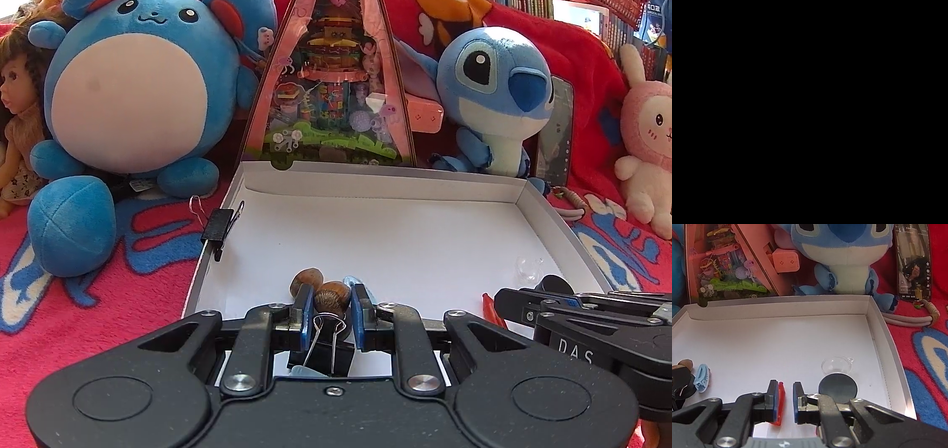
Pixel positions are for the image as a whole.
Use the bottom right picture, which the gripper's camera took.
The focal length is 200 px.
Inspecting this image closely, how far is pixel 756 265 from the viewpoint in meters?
0.261

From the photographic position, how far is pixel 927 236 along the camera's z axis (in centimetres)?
29.1

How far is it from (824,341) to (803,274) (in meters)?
0.122

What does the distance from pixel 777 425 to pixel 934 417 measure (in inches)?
6.09

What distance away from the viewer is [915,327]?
263 mm

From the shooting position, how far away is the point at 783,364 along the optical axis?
220 millimetres

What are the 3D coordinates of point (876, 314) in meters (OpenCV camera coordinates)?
(0.086, -0.028, 0.245)

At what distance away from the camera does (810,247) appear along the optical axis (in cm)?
24.8

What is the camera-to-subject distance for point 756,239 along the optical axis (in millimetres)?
262

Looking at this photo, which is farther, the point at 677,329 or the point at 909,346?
the point at 677,329

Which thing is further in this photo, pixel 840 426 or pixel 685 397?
pixel 685 397

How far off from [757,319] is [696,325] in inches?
4.21

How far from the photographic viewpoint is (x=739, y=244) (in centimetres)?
25.9

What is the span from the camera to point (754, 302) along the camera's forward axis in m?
0.281

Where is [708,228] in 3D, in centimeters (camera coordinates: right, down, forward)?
(-15.0, -16.8, 24.2)

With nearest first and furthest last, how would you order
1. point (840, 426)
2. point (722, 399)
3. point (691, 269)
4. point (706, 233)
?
1. point (840, 426)
2. point (722, 399)
3. point (706, 233)
4. point (691, 269)

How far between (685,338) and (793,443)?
0.905 ft
